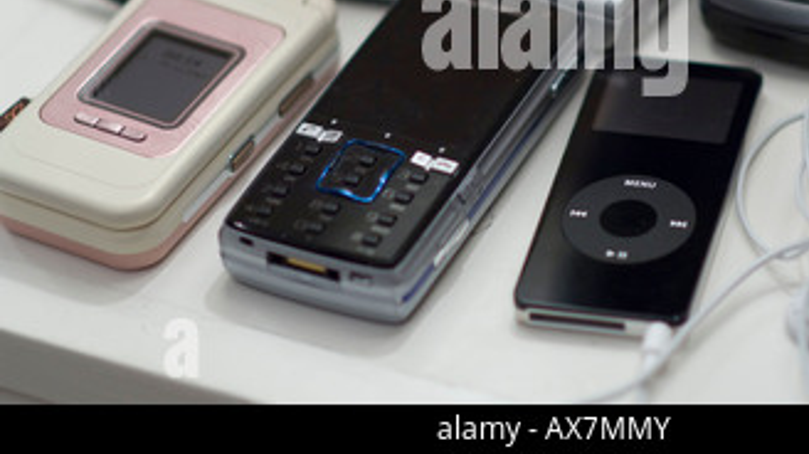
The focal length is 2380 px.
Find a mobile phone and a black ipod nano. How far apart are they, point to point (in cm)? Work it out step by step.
Mobile phone: pixel (398, 156), depth ~ 56.3 cm
Black ipod nano: pixel (637, 198), depth ~ 56.7 cm
Difference across the image ~ 5.8 cm
Depth difference = 56.7 - 56.3 = 0.4 cm
Total distance = sqrt(difference across the image**2 + depth difference**2) = sqrt(5.8**2 + 0.4**2) = 5.8 cm
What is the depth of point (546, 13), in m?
0.597
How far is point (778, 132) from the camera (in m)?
0.590
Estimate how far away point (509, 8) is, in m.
0.599
